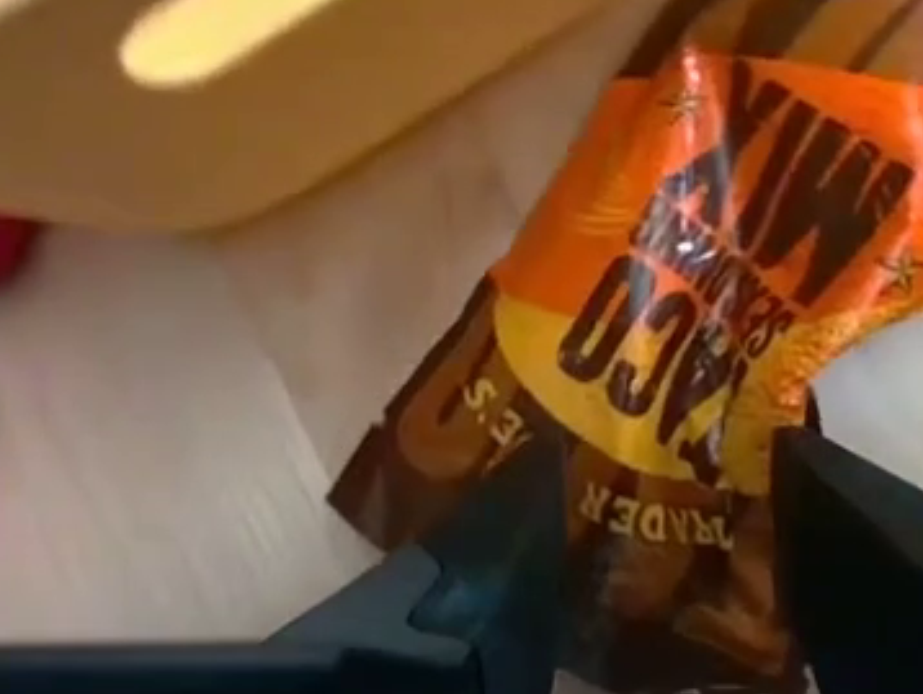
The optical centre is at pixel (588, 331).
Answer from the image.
vector from the fingertips to the orange-brown foil sachet, camera axes (x right, y down, z forward), in cm?
Answer:
(1.5, -3.4, -0.7)
